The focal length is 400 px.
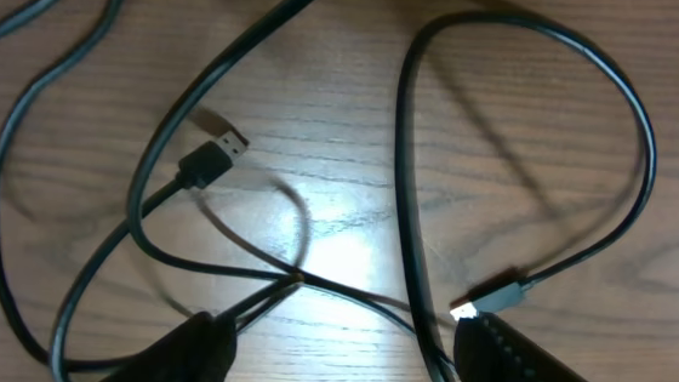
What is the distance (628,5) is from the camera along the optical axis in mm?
161

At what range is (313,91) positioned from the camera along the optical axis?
6.85 inches

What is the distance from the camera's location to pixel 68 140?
18.1 cm

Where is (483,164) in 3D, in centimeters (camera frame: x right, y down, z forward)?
(6.9, -1.3, 18.7)

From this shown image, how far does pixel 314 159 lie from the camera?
0.610 feet

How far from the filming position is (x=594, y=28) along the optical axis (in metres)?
0.17

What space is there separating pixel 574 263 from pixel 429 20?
148mm

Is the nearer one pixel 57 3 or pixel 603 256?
pixel 57 3

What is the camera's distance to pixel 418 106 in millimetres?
177

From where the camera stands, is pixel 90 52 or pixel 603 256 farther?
pixel 603 256

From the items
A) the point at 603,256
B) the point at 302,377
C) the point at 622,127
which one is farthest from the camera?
the point at 302,377

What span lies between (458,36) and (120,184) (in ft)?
0.56

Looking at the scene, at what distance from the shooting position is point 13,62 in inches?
6.63

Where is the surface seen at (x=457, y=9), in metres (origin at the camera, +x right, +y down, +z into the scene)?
(0.049, -0.075, 0.162)

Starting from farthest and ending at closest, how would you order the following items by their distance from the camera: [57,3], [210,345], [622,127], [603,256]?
[603,256], [622,127], [57,3], [210,345]

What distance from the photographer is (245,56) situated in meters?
0.17

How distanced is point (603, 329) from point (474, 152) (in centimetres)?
14.1

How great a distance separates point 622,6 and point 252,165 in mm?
173

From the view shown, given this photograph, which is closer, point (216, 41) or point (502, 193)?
point (216, 41)

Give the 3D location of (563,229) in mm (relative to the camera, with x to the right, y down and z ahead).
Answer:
(116, 20, 201)

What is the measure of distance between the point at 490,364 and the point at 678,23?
0.18 meters

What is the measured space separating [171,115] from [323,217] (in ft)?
0.28

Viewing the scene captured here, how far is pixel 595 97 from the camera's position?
6.91 inches
